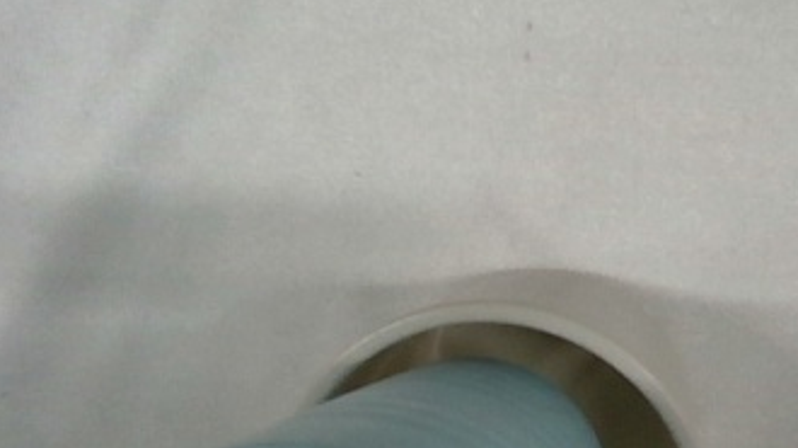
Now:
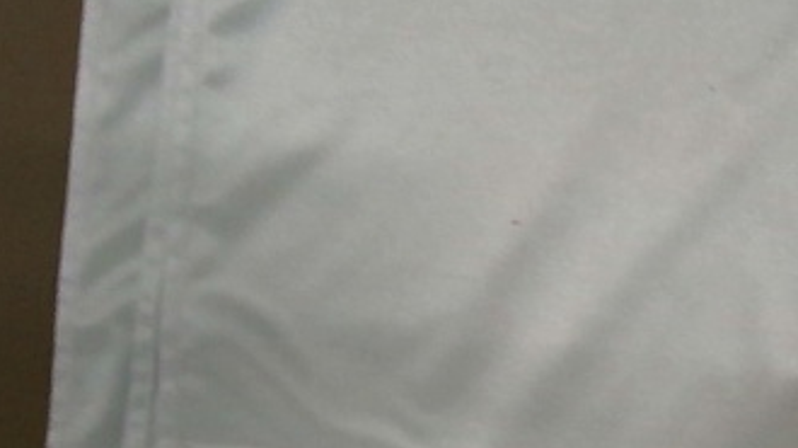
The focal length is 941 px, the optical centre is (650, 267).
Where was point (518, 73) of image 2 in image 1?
out of view
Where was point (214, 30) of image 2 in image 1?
out of view
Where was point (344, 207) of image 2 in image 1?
out of view
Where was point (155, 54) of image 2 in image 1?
out of view
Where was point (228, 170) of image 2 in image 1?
out of view
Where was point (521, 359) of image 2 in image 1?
out of view
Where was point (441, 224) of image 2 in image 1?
out of view
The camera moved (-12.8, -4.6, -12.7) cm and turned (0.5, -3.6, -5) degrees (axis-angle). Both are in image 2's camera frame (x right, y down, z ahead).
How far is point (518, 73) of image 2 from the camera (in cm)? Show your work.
Match in image 1: out of view, so can't triangulate
Estimated depth ≈ 40.5 cm
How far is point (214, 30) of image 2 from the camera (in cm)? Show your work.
Match in image 1: out of view, so can't triangulate
Estimated depth ≈ 41.7 cm
